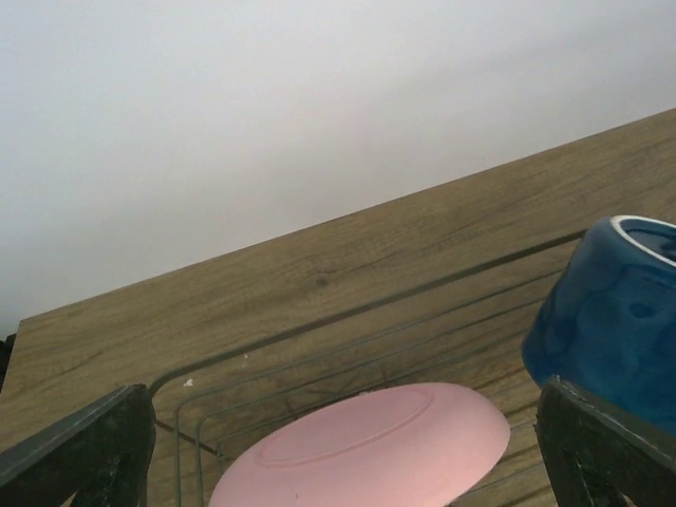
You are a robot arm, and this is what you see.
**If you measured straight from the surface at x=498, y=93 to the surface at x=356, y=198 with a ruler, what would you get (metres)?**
Estimated: 0.207 metres.

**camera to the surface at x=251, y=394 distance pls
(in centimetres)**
Its depth is about 40.9 centimetres.

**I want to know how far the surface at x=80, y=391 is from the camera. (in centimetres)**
Maybe 44.0 centimetres.

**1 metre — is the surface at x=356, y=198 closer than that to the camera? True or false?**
True.

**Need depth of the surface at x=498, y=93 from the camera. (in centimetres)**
Looks like 47.8 centimetres.

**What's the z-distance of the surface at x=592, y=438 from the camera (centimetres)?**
7.4 centimetres, roughly.

